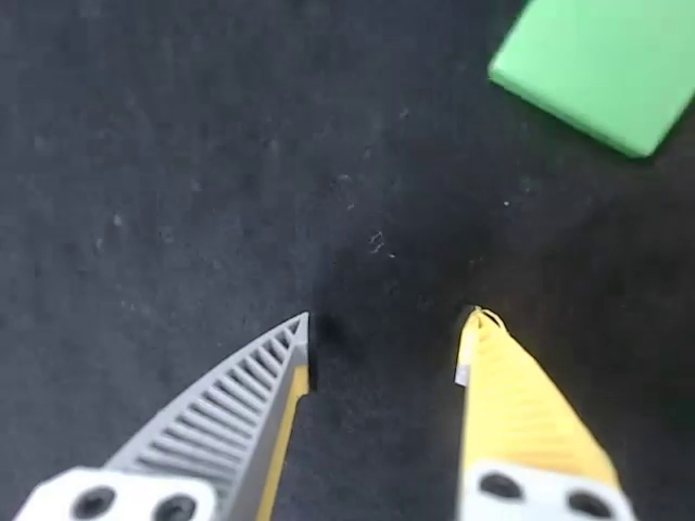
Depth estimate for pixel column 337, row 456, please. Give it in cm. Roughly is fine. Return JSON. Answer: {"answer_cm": 15}
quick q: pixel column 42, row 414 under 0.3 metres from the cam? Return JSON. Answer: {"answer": true}
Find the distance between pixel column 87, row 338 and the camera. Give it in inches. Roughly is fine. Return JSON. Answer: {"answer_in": 6}
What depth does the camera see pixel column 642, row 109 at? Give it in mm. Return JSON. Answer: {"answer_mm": 107}
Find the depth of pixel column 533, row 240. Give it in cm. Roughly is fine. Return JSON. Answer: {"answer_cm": 12}
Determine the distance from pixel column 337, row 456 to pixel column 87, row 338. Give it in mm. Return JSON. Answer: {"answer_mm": 82}
